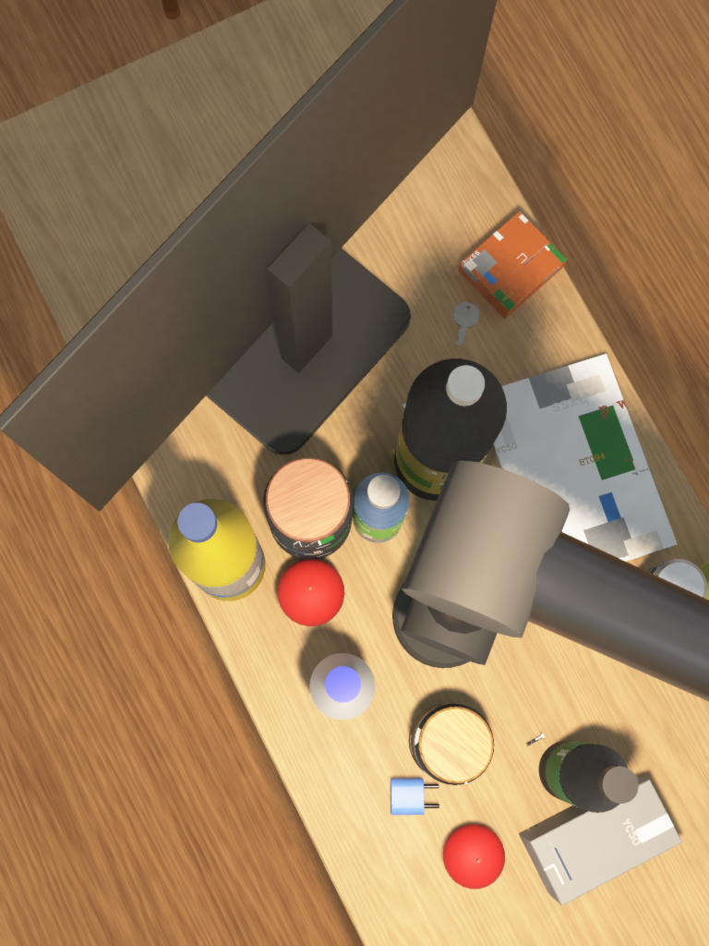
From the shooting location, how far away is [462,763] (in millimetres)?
1105

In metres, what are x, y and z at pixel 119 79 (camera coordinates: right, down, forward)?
(-0.265, -0.443, 1.364)

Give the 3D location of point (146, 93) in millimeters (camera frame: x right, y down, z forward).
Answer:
(-235, -427, 1361)

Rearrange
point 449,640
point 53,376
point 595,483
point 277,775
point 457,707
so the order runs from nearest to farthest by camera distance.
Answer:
point 53,376, point 449,640, point 457,707, point 595,483, point 277,775

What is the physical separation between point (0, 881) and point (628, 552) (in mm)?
1145

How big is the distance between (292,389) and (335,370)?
5.1 centimetres

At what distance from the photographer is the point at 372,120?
98.8 centimetres

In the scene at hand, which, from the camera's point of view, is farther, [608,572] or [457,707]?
[457,707]

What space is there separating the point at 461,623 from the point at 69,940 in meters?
1.17

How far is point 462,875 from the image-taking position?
1.16 metres

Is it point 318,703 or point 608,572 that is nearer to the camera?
point 608,572

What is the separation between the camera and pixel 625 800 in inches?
39.28

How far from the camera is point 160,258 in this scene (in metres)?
0.82

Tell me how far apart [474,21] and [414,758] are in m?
0.69

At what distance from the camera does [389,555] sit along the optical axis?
49.83 inches

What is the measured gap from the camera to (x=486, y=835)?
3.834 ft

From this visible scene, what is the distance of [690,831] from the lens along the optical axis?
121.7 centimetres

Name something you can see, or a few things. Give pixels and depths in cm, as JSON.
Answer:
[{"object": "bottle", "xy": [342, 686], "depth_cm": 101.2}]
